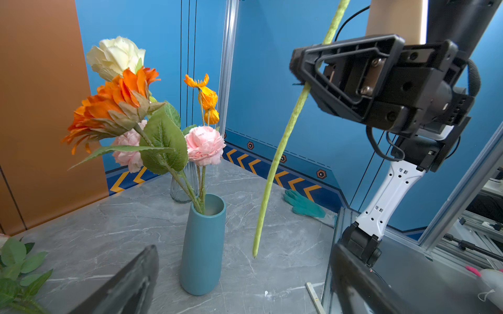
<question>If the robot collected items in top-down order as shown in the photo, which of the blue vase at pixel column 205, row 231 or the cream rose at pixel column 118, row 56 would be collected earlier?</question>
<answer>the cream rose</answer>
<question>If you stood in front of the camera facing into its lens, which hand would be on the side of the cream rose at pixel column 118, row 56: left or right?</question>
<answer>right</answer>
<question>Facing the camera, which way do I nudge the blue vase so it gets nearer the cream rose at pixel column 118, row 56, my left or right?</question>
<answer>right</answer>
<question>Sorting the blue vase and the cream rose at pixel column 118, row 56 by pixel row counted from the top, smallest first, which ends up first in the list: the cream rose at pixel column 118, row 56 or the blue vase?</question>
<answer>the cream rose</answer>
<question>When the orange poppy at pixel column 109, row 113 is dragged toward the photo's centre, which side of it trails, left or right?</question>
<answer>left</answer>
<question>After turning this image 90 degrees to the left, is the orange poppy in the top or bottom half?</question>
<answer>bottom</answer>
